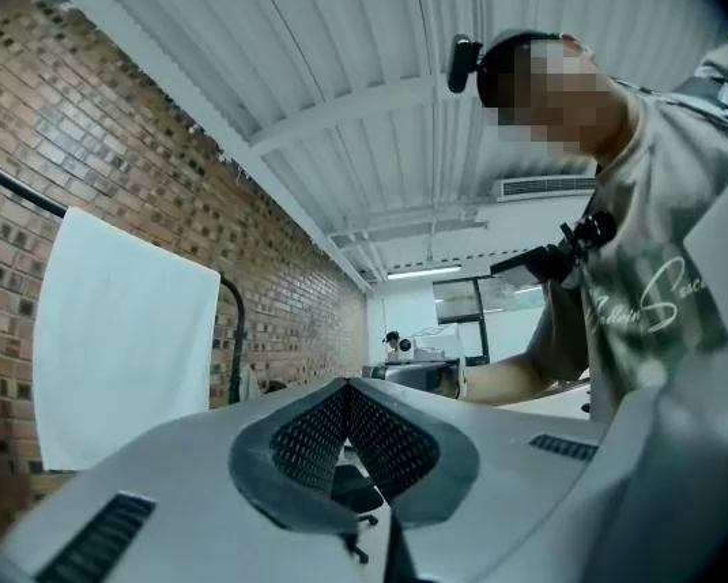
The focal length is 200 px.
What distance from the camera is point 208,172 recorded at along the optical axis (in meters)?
0.840

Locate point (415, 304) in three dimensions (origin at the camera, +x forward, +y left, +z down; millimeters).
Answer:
(4061, -1029, 261)

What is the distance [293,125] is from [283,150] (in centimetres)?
38.1

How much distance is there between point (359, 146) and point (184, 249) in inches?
61.39

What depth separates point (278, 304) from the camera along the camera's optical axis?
1.427 metres

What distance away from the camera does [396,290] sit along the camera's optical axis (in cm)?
419.6

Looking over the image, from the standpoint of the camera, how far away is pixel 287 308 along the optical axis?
5.085 ft

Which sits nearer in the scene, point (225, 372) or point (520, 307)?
point (225, 372)

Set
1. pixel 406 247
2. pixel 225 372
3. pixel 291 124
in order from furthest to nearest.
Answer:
pixel 406 247, pixel 291 124, pixel 225 372

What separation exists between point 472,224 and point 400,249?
1361 millimetres

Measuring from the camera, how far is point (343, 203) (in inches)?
88.90

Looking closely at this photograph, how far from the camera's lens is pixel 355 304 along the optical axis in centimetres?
358.0

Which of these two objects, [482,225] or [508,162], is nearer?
[508,162]

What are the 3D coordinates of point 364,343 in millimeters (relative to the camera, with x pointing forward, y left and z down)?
(3790, -6, 980)

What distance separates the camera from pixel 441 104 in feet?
3.798

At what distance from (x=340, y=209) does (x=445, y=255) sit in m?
2.434

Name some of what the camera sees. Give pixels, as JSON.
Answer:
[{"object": "rail", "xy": [4, 183]}]

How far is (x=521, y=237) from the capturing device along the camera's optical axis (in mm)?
3235
